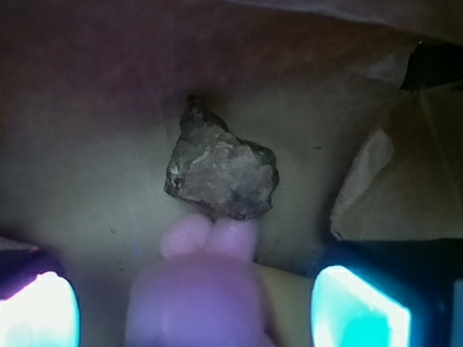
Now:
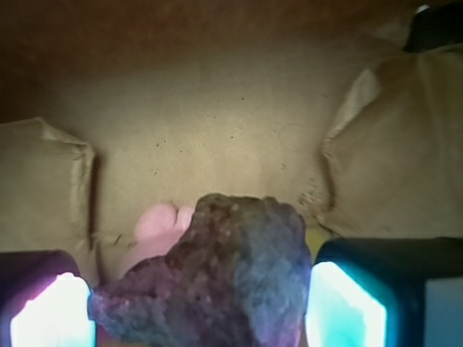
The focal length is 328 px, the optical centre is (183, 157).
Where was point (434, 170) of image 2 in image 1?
[452, 227]
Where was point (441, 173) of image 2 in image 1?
[460, 229]
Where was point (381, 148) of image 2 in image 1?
[390, 208]
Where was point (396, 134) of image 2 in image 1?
[404, 190]
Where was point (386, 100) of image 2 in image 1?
[389, 149]
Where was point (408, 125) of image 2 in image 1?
[416, 176]
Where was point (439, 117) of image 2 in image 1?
[451, 163]
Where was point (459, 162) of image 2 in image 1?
out of view
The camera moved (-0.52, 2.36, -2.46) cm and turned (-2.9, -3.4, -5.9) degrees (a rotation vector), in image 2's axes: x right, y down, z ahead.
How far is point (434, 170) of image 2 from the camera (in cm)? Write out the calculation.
Match in image 1: (452, 227)
Lens distortion: too large to triangulate
Depth ≈ 12.6 cm
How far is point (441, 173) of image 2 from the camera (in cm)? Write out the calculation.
Match in image 1: (460, 229)
Lens distortion: too large to triangulate
Depth ≈ 12.6 cm
